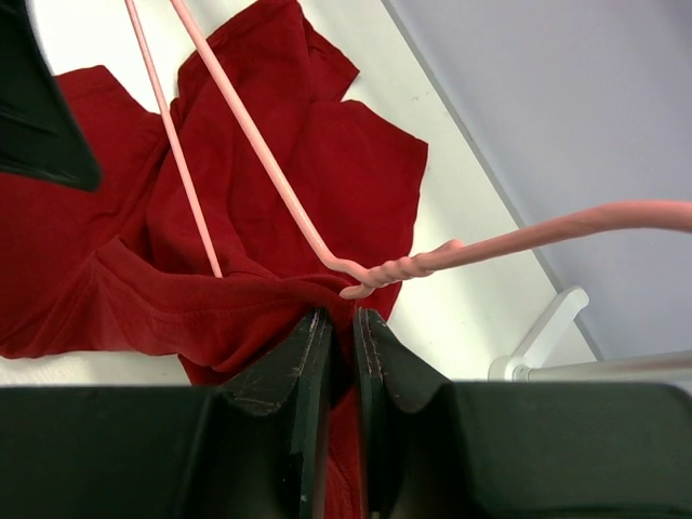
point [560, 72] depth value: 49.6 cm
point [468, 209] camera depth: 56.5 cm
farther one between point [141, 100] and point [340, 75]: Point [340, 75]
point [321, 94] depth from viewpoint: 47.8 cm
